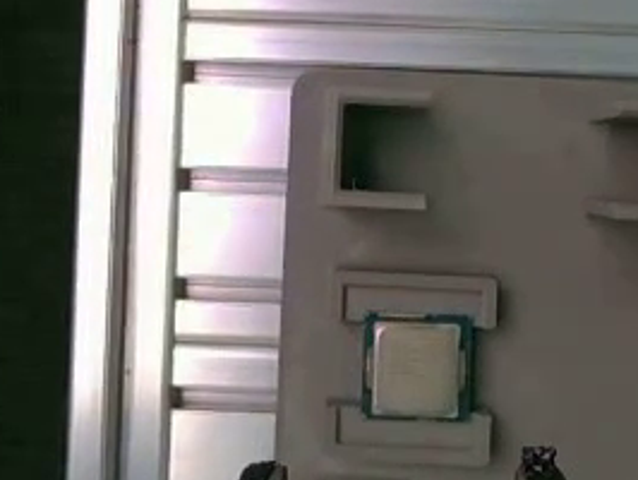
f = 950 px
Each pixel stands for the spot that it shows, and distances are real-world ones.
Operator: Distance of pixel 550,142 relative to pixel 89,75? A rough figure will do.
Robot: roughly 17 centimetres
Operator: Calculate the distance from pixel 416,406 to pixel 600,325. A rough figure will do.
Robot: roughly 7 centimetres
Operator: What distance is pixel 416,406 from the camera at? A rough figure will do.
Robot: roughly 33 centimetres
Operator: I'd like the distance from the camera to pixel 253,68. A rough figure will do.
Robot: roughly 35 centimetres
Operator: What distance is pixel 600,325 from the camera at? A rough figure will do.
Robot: roughly 34 centimetres
